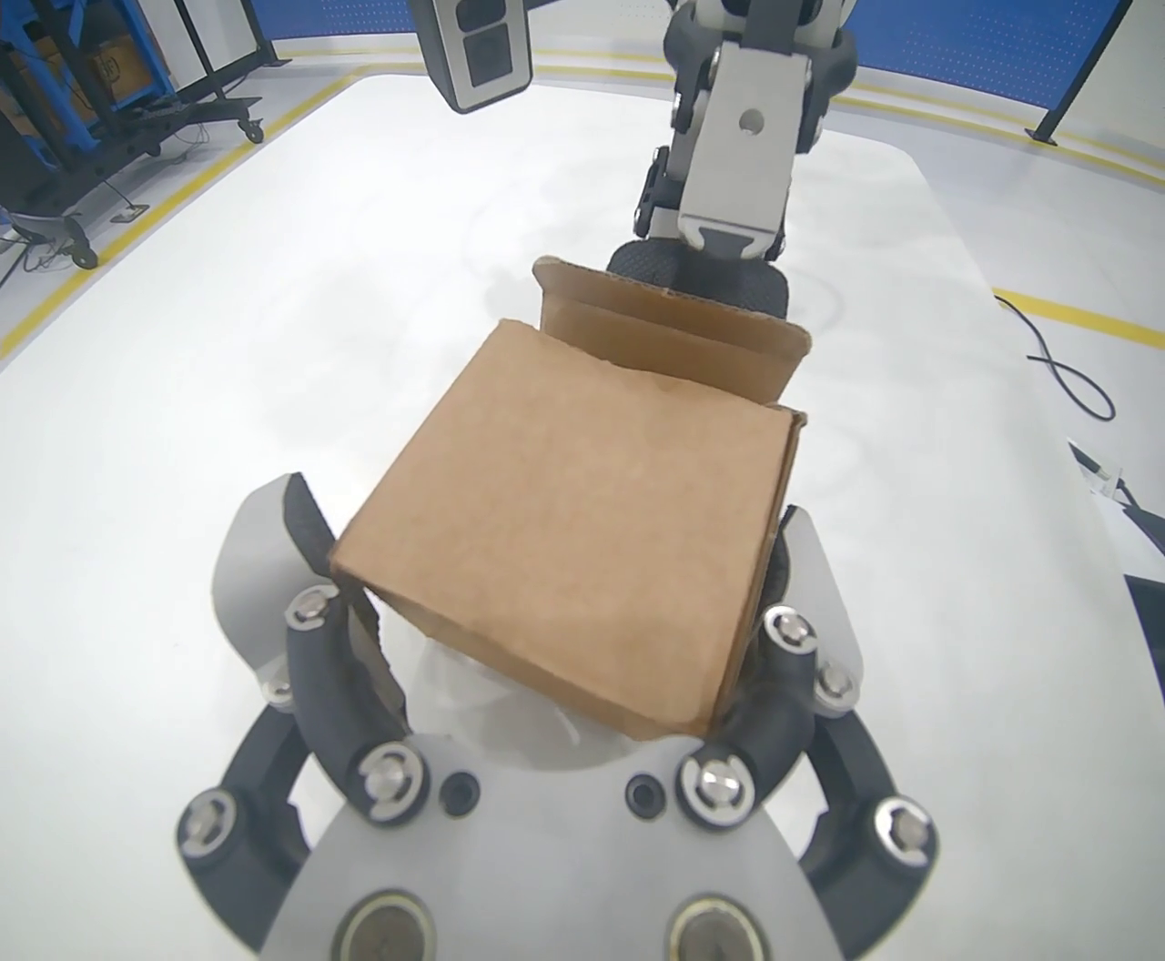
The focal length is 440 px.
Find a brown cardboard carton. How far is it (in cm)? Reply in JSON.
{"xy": [576, 521], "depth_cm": 9.4}
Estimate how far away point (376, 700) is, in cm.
7.1
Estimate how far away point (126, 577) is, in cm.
16.3
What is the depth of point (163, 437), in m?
0.199
